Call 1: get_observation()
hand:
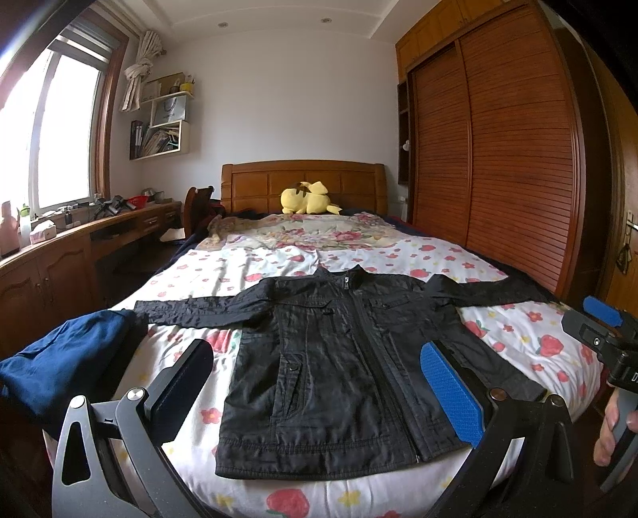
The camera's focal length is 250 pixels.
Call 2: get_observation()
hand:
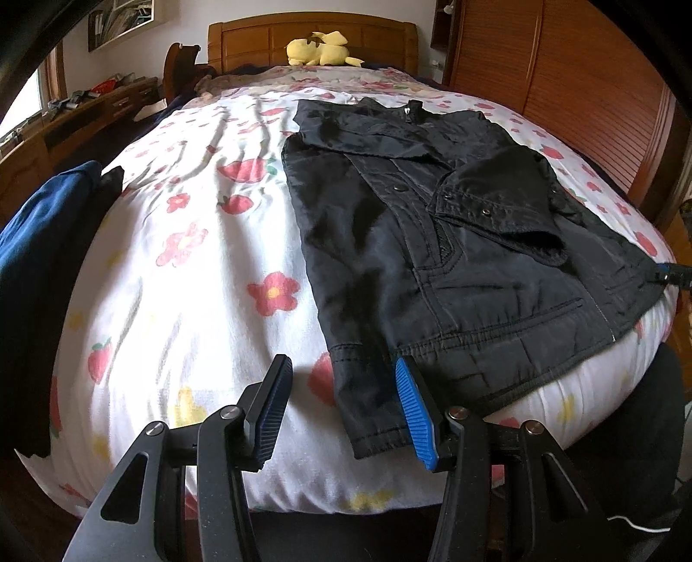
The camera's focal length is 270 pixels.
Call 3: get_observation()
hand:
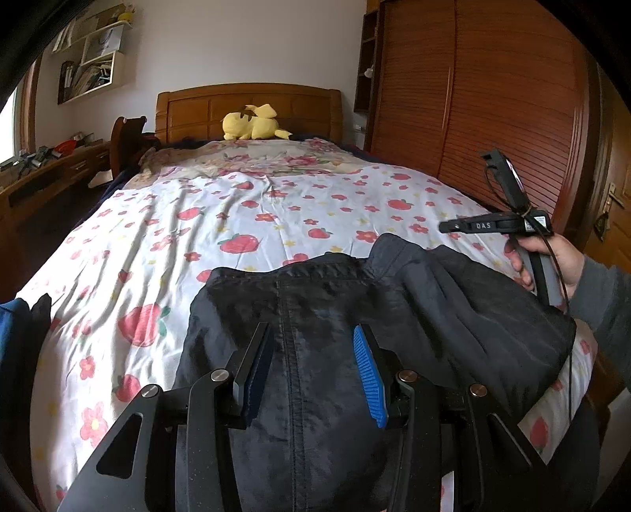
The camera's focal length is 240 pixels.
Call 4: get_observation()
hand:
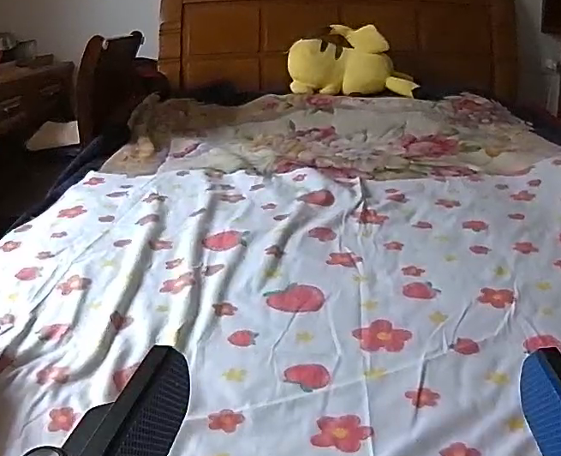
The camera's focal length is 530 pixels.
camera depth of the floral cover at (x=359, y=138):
60.7 inches
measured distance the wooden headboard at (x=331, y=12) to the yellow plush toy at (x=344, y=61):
9.4 inches
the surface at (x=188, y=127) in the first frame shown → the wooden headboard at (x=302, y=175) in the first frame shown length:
44.3 inches
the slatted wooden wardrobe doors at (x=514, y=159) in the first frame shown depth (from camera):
29.7 inches
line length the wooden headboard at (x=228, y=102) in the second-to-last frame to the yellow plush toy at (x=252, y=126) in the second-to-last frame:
13.7 inches
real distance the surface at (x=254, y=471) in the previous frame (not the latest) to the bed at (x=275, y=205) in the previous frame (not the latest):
21.4 inches
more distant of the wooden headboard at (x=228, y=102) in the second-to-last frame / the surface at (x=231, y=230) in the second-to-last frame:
the wooden headboard at (x=228, y=102) in the second-to-last frame
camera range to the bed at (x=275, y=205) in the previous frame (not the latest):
22.6 inches
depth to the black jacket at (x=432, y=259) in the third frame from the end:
7.7 inches
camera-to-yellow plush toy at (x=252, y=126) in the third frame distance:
56.3 inches
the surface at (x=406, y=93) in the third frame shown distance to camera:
49.5 inches
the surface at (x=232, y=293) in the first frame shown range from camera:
25.6 inches
